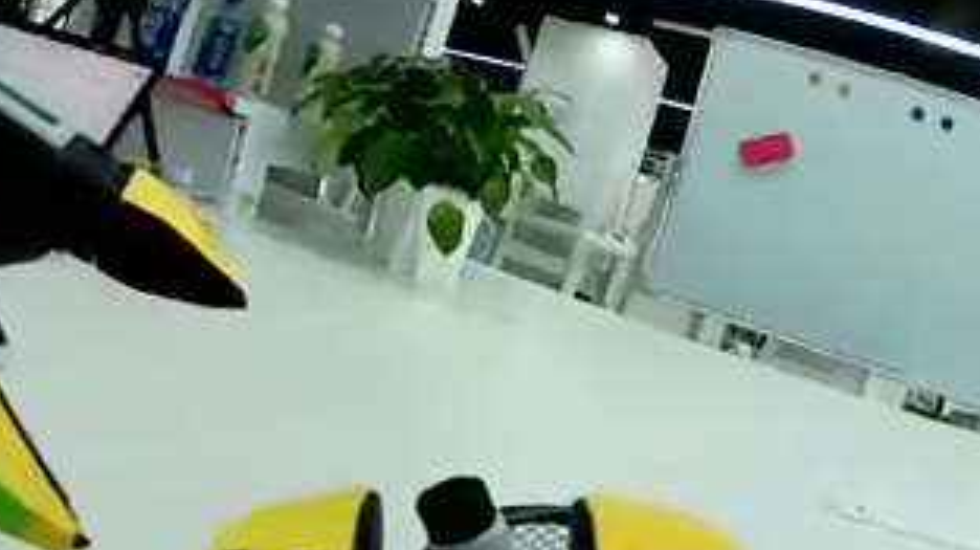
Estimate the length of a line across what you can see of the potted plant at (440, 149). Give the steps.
Real size ≈ 26.4 cm
Edge pixels: (365, 192), (537, 94)
Size in pixels = √((537 − 365)² + (192 − 94)²) = 198 px
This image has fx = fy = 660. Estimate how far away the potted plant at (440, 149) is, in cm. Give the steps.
Distance from the camera = focal length × real size / size in pixels = 660 × 26.4 / 198 = 88.0 cm
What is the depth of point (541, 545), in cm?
13.6
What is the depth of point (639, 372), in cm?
72.3
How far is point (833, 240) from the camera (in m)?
1.187
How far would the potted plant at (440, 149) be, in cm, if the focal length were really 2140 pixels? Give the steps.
Distance from the camera = focal length × real size / size in pixels = 2140 × 26.4 / 198 = 285.3 cm
